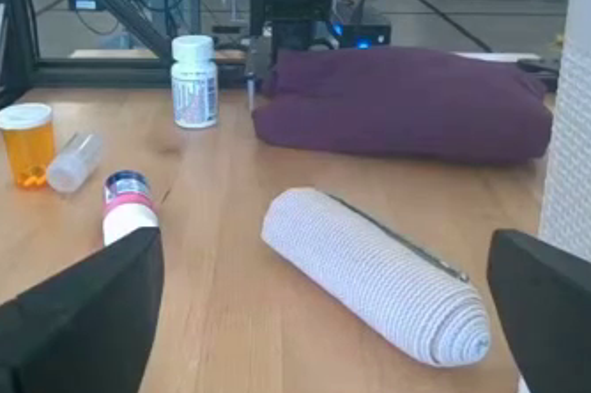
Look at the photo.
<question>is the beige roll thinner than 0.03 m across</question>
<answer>no</answer>
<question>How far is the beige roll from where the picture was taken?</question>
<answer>0.329 m</answer>
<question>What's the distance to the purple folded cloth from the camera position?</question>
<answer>0.557 m</answer>
